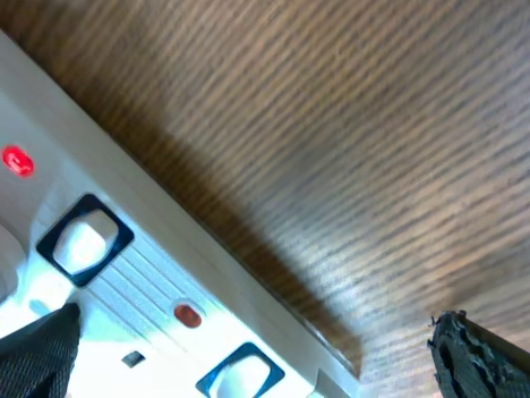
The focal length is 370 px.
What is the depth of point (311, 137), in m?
0.088
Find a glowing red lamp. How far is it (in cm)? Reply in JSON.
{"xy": [17, 160], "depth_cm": 8.2}
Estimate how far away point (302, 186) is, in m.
0.094
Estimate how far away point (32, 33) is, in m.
0.091
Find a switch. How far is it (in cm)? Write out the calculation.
Position in the image: (68, 272)
Opposite edges: (61, 218), (108, 265)
Span in the image = √((108 - 61)² + (265 - 218)²) = 66 px
True span ≈ 1.5 cm
Depth = focal length × true span / span in the image = 370 × 1.5 / 66 = 8.4 cm
